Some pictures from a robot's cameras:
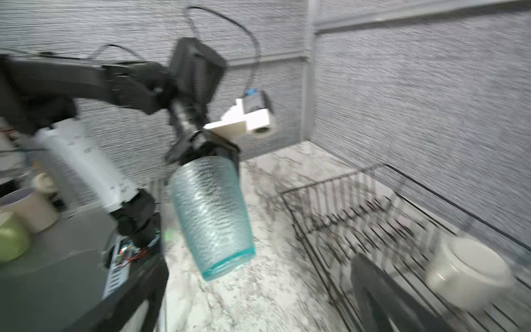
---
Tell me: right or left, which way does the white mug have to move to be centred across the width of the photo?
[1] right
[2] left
[2]
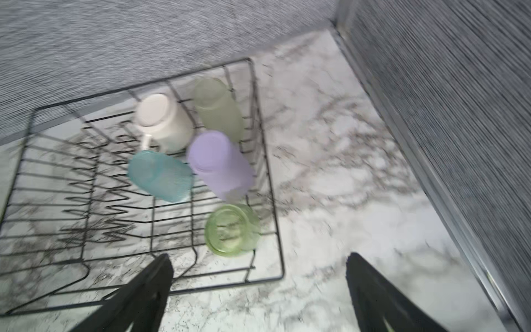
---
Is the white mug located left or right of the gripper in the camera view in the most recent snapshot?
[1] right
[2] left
[2]
